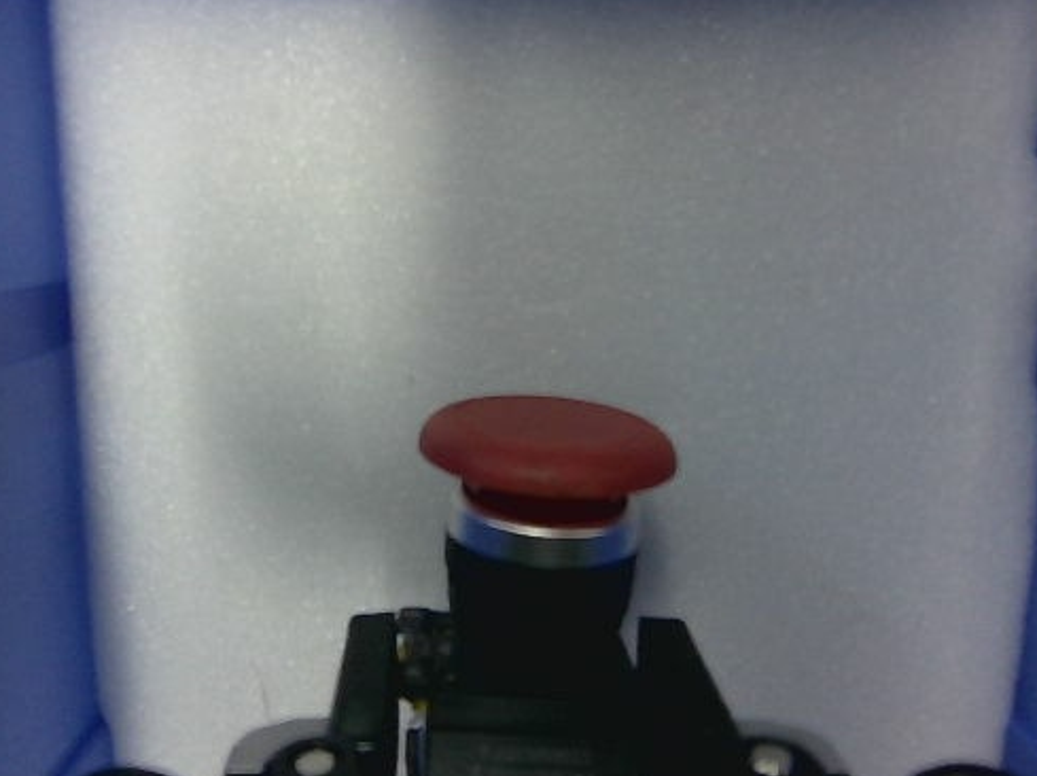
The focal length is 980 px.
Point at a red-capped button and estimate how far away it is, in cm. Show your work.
Location: (526, 448)
Opposite edges: (423, 450), (673, 450)
Size in pixels = 673 - 423 = 250 px
Physical size ≈ 3.6 cm
Distance = focal length × physical size / size in pixels = 980 × 3.6 / 250 = 14.1 cm
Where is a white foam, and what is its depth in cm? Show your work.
Location: (734, 210)
Opposite edges: (81, 387), (1031, 376)
Size in pixels = √((1031 - 81)² + (387 - 376)²) = 950 px
Physical size ≈ 17.0 cm
Distance = focal length × physical size / size in pixels = 980 × 17.0 / 950 = 17.5 cm
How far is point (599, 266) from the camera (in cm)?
17.5
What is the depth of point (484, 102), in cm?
17.1
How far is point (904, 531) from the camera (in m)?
0.178
